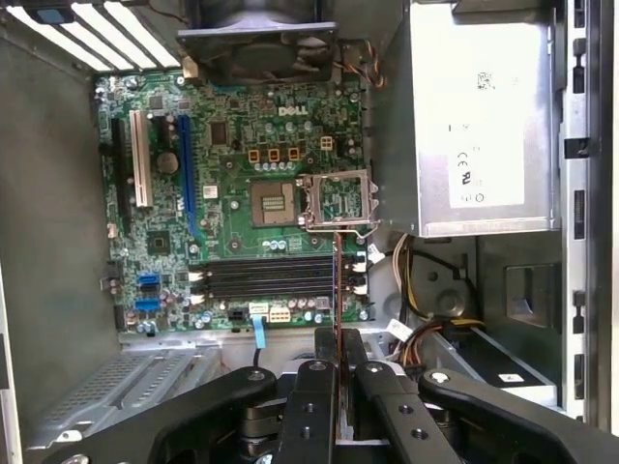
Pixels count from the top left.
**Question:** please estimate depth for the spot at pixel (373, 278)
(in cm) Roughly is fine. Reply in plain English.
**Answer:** The camera is separated from the spot at pixel (373, 278) by 37 cm.

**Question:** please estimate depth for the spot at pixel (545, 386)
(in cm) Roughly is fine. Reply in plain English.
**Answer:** The camera is separated from the spot at pixel (545, 386) by 22 cm.

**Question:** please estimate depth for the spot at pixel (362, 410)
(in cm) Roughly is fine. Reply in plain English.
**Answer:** The camera is separated from the spot at pixel (362, 410) by 11 cm.

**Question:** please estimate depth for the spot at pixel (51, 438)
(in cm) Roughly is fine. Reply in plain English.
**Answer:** The camera is separated from the spot at pixel (51, 438) by 23 cm.

